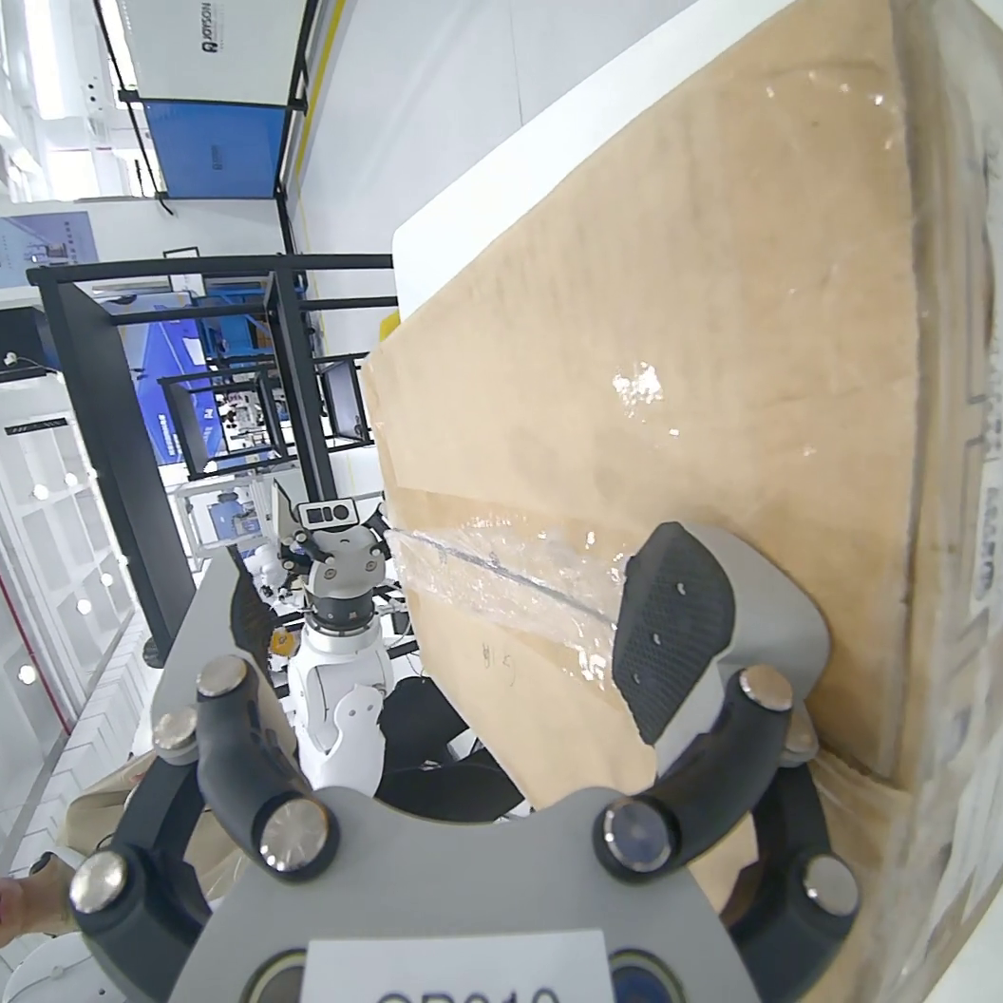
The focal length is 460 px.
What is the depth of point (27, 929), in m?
0.737
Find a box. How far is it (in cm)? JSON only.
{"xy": [807, 308], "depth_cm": 7.1}
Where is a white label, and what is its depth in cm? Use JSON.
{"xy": [524, 966], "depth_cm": 4.5}
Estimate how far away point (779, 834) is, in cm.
6.7
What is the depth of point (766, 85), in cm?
6.6
